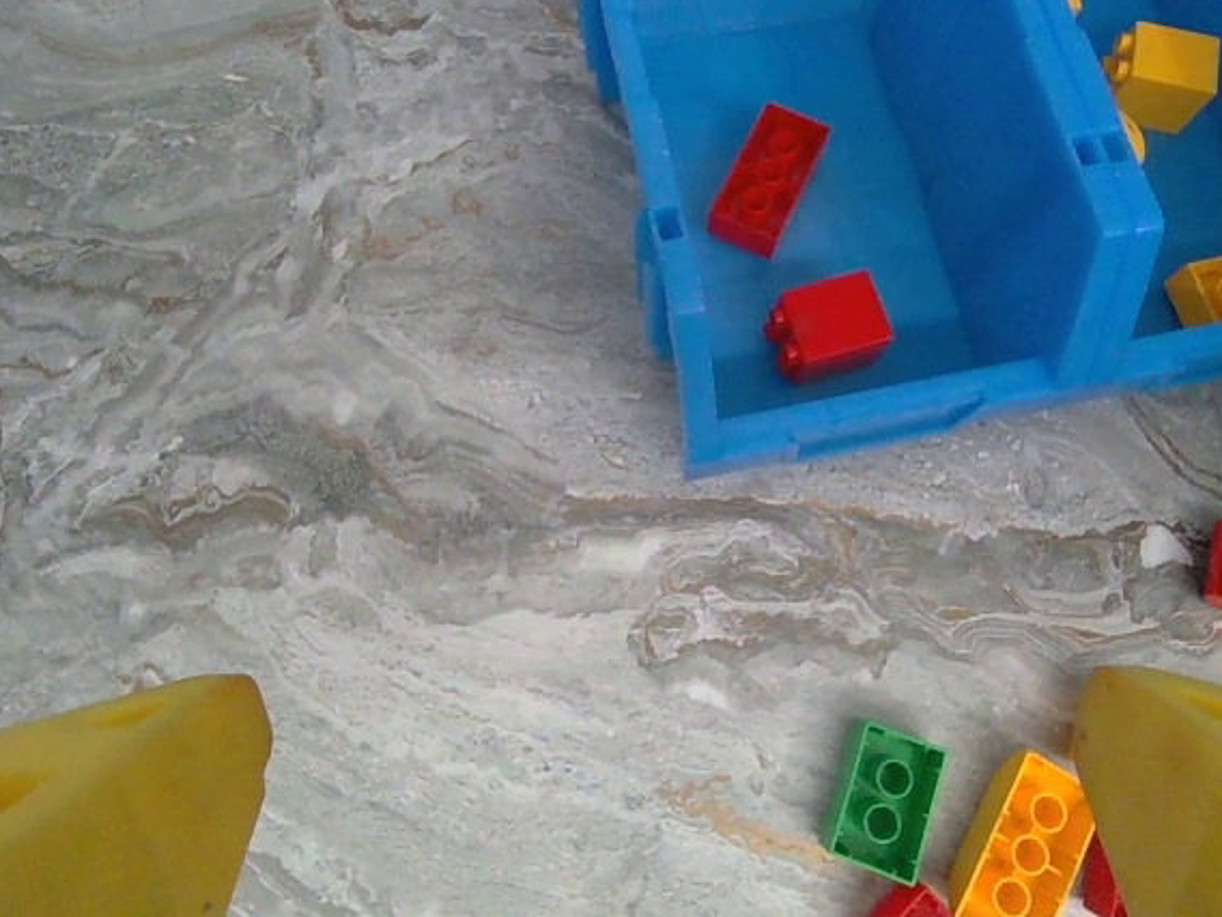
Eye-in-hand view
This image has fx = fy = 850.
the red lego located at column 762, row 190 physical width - 3 cm
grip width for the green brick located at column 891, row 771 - 3 cm
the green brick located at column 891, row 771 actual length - 5 cm
